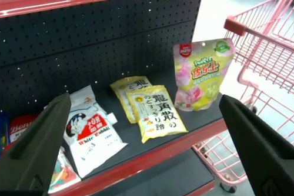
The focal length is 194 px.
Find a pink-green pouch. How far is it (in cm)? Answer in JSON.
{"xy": [202, 74], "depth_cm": 52.9}
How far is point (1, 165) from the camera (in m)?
0.071
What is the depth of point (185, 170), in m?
0.885
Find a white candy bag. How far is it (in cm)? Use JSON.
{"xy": [91, 132], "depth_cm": 49.3}
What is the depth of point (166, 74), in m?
0.717
